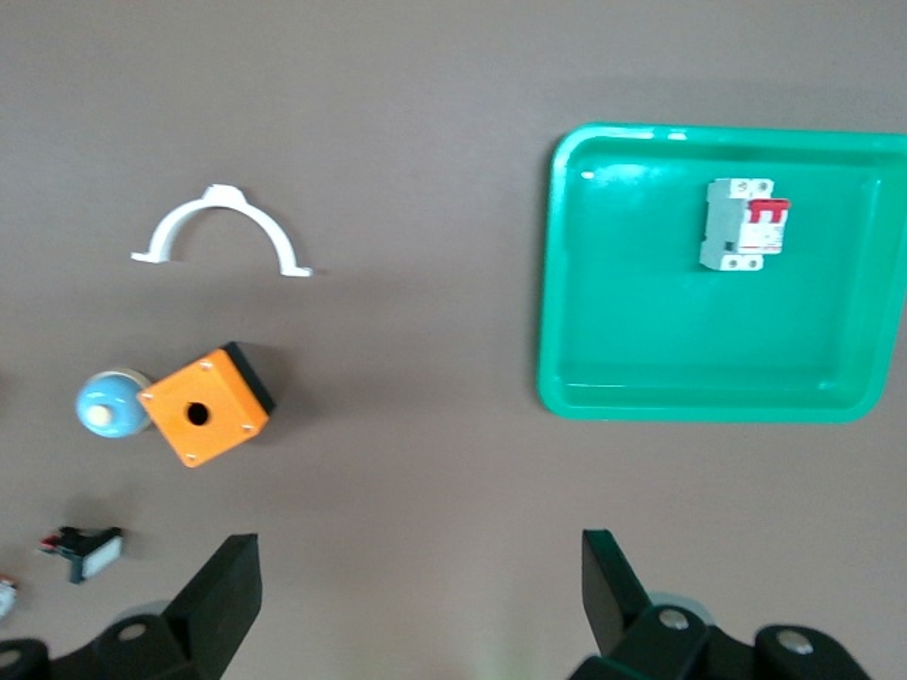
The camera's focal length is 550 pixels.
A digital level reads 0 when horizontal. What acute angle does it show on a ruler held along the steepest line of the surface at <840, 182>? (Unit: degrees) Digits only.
1
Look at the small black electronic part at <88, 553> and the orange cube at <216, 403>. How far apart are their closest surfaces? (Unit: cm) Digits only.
14.9
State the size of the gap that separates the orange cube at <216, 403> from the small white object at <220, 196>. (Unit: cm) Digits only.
7.2
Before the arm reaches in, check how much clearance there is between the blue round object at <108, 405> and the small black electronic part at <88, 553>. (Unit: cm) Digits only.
11.9
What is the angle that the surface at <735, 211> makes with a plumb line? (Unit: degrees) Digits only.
1
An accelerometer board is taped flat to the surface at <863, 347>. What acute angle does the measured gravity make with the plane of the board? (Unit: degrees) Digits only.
27
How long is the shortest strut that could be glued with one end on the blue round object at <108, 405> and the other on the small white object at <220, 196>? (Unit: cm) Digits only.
10.4
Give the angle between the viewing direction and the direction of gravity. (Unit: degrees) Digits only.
14
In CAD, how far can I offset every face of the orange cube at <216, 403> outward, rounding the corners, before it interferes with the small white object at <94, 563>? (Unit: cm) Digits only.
15.1
